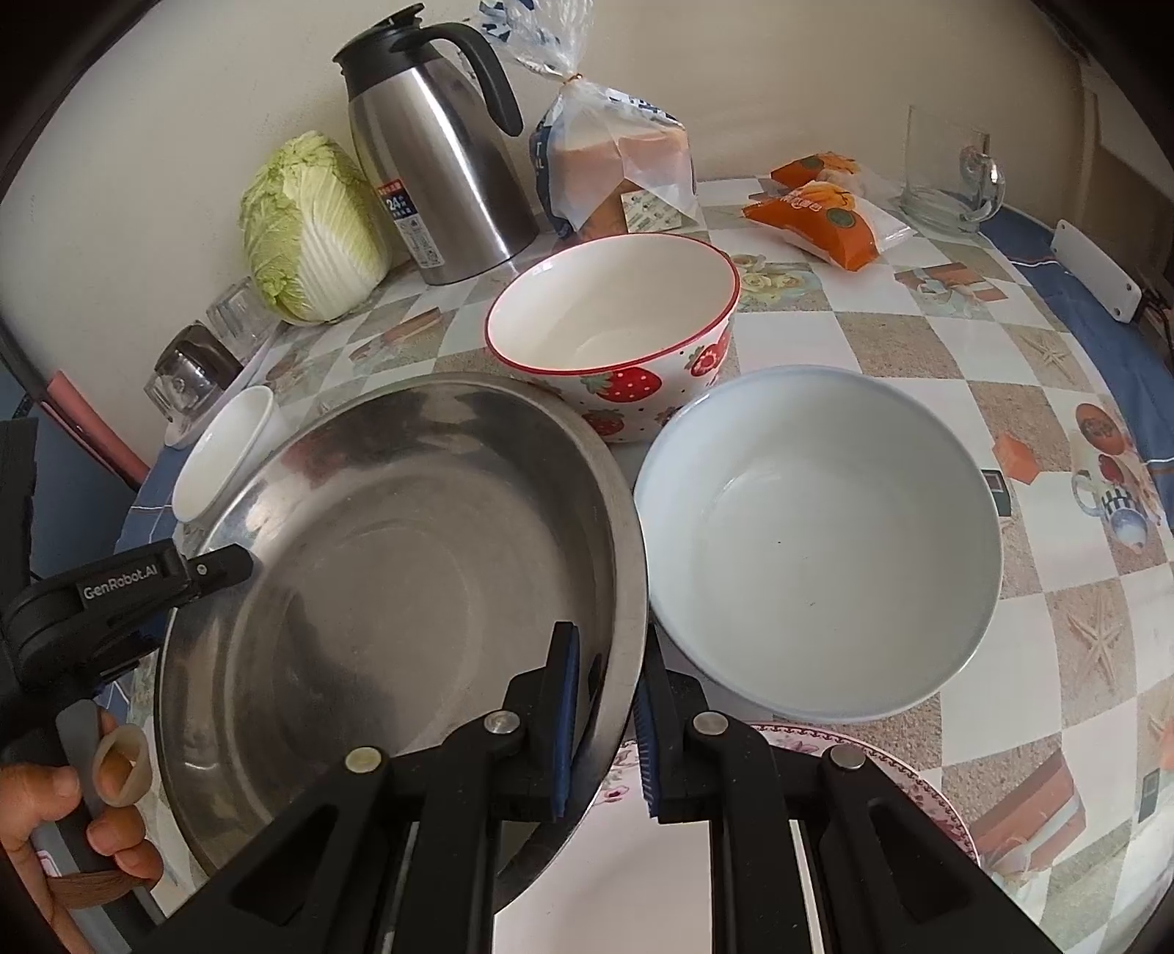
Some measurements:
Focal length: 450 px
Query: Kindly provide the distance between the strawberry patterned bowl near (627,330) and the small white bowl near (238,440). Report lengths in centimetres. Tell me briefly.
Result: Somewhere around 30.4 centimetres.
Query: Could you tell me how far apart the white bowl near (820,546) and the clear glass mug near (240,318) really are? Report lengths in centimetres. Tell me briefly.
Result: Straight line: 69.1 centimetres.
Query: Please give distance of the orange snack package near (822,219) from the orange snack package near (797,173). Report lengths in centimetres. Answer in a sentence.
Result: I'd say 12.5 centimetres.
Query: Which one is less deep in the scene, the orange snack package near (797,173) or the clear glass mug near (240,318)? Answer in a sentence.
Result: The orange snack package is nearer the lens.
